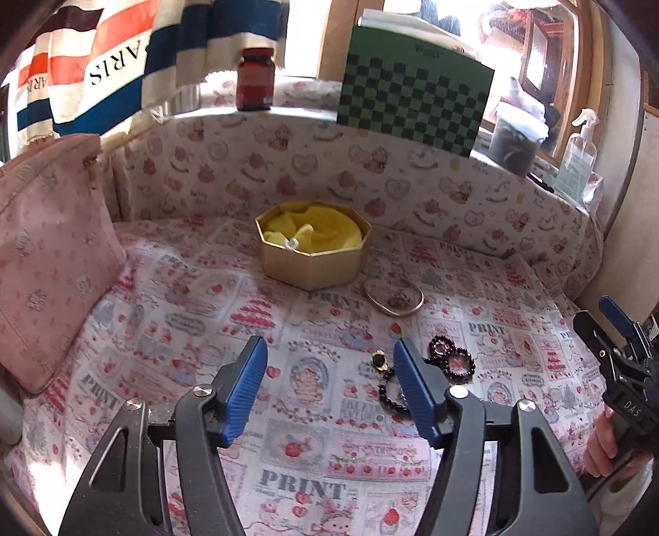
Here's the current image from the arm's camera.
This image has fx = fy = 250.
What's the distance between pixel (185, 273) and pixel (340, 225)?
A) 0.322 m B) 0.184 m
B)
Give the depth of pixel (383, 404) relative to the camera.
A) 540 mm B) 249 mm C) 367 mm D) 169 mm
D)
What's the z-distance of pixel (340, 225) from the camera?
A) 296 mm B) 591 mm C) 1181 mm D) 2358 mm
A)
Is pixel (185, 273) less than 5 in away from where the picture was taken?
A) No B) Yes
A)
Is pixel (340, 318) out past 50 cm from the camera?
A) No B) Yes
A)
